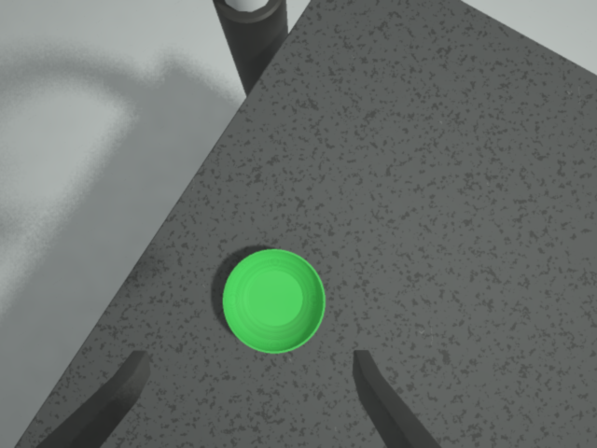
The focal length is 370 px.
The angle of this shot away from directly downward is 5°.
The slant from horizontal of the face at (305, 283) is 41°.
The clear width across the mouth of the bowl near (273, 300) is 0.106 metres.
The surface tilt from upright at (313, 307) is 44°.
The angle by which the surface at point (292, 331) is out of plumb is 47°.
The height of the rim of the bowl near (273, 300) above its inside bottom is 0.025 metres.
